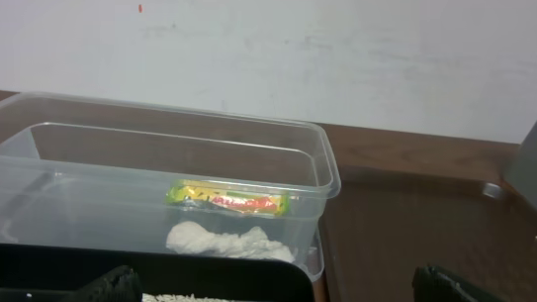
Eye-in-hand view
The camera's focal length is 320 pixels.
Robot, how far forward along the gripper's axis is the black tray at (6, 271) from your fingertips in cm? Leave out the unit.
Answer:
11.7
Determine whether the black tray at (6, 271) is positioned to the right of the gripper in the frame. (yes/no)
Answer:
No
